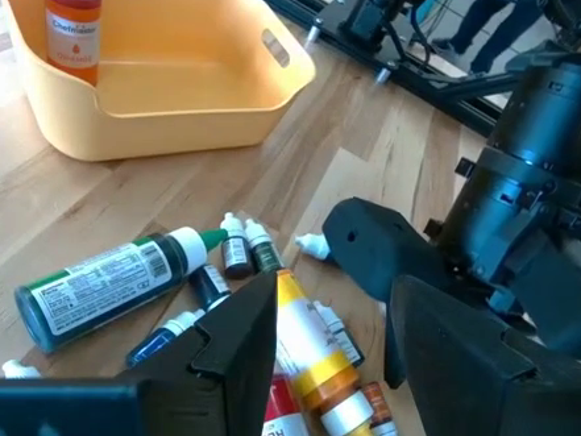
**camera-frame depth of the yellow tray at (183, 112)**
29.8 cm

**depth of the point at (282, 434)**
20.3 cm

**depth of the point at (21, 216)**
26.2 cm

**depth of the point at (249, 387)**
7.2 cm

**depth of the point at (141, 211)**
29.7 cm

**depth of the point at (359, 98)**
52.3 cm

